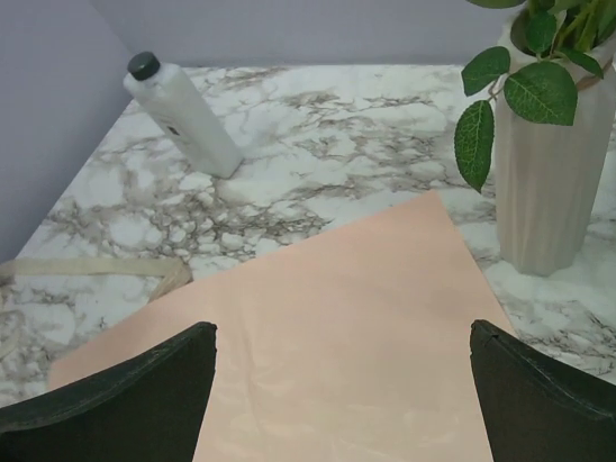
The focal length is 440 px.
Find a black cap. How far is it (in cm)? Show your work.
Location: (143, 66)
Endpoints: (131, 75), (155, 56)
Size in the image = sqrt((155 - 131)^2 + (75 - 56)^2) = 31 px
Actual size ≈ 3.5 cm
Depth = focal length * actual size / size in the image = 440 * 3.5 / 31 = 49.7 cm
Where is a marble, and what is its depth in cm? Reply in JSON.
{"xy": [342, 143], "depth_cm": 60.6}
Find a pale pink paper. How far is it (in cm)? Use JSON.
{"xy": [342, 432], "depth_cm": 41.6}
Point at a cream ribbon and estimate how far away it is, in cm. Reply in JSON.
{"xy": [174, 274], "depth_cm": 57.4}
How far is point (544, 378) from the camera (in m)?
0.09
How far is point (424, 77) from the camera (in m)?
0.62
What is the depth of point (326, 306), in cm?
48.6
